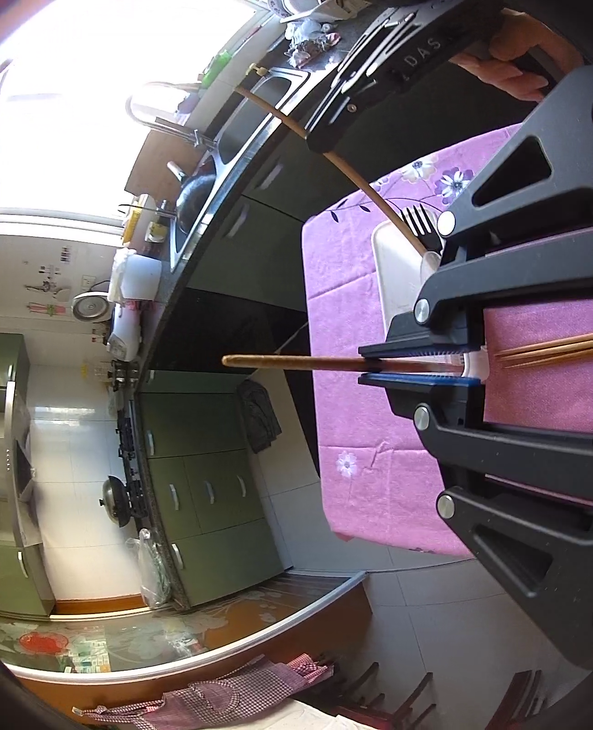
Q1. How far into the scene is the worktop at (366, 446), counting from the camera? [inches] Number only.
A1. 16

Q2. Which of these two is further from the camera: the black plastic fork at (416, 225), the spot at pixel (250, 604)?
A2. spot at pixel (250, 604)

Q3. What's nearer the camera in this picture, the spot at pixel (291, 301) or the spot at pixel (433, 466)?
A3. spot at pixel (433, 466)

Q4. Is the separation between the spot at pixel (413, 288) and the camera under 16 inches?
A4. yes

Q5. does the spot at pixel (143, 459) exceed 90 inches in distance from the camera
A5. no

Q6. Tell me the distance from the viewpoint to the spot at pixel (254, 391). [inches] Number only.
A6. 73

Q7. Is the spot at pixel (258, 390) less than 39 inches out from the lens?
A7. no

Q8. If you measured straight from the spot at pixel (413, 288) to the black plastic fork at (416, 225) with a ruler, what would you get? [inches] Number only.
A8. 2

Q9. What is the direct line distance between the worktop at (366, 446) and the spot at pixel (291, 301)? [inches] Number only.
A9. 37

